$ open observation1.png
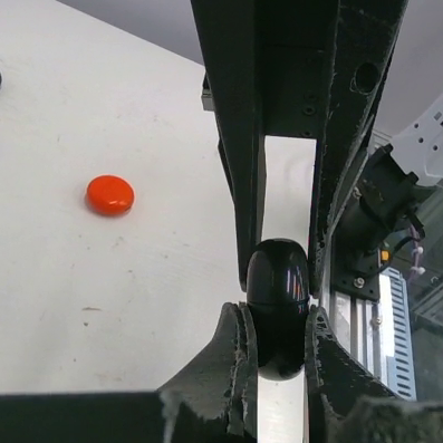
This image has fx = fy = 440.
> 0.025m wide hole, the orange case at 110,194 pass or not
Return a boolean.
False
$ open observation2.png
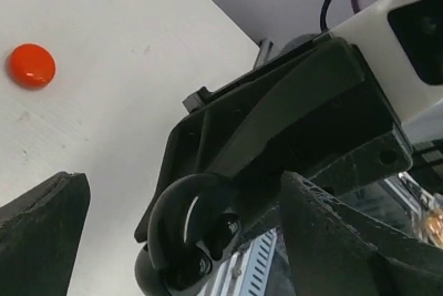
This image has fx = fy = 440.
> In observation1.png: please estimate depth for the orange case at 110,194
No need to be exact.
The scene depth at the orange case at 110,194 is 0.47m.
